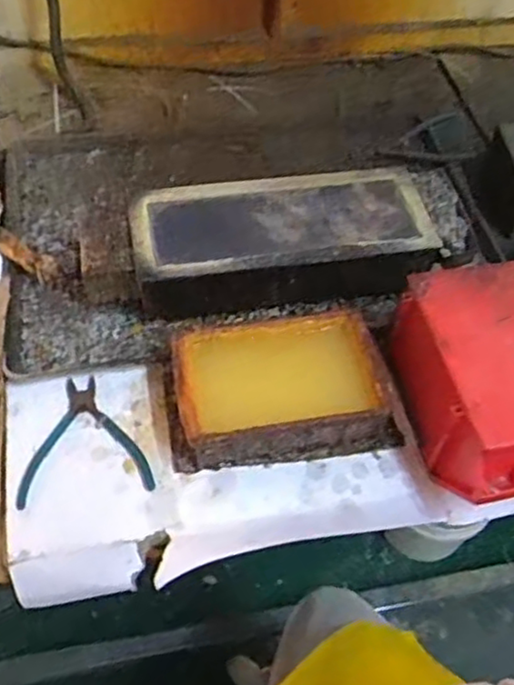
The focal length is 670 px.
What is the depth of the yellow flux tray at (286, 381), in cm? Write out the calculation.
Opposite edges: (173, 403), (387, 376)
True size: about 21.9 cm
Size in pixels = sqrt((387 - 173)^2 + (403 - 376)^2) = 216 px
Depth = focal length * true size / size in pixels = 670 * 21.9 / 216 = 67.9 cm
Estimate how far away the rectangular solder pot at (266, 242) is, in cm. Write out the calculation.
Opposite edges: (132, 258), (434, 224)
True size: about 35.9 cm
Size in pixels = sqrt((434 - 132)^2 + (258 - 224)^2) = 304 px
Depth = focal length * true size / size in pixels = 670 * 35.9 / 304 = 79.1 cm
